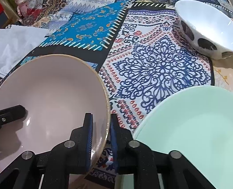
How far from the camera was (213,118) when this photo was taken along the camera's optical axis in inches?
5.03

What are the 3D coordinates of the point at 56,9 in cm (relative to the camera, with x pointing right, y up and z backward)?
(-33.5, 50.1, -62.8)

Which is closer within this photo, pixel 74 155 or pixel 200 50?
pixel 74 155

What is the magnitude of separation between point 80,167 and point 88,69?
9.4 centimetres

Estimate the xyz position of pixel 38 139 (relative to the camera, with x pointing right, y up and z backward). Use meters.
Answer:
(-0.094, -0.058, -0.143)

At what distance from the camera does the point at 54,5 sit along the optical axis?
63.9cm

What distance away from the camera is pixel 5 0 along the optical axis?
0.833 metres

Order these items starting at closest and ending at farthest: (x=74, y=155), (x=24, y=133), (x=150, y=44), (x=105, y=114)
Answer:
(x=74, y=155), (x=105, y=114), (x=24, y=133), (x=150, y=44)

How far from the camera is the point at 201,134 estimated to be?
126 millimetres

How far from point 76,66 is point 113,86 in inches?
2.33

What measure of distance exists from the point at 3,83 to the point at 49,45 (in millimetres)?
135

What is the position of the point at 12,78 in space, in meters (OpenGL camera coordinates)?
(-0.135, 0.020, -0.140)

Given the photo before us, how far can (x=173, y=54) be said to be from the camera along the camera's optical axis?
0.180 metres

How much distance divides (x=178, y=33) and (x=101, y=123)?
202 mm

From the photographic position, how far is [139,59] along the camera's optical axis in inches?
7.71

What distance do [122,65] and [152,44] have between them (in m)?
0.063

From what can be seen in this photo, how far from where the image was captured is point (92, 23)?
0.825 ft

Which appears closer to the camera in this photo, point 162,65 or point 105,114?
point 105,114

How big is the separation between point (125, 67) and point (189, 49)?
0.354ft

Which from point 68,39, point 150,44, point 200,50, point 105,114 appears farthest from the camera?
point 68,39

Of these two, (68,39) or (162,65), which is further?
(68,39)

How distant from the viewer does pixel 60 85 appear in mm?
156

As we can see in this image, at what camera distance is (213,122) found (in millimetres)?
126
